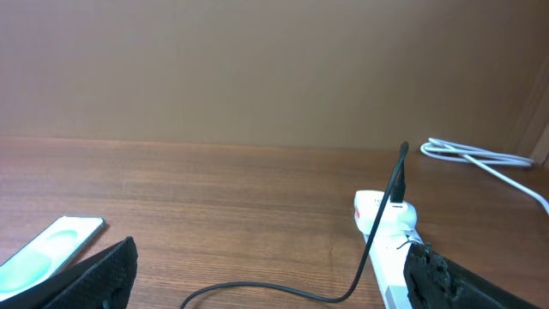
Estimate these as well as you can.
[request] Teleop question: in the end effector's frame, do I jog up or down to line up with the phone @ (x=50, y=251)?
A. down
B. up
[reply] A.
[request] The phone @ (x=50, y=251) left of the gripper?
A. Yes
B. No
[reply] A.
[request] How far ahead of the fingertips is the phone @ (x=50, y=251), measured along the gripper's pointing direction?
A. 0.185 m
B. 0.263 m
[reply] A.
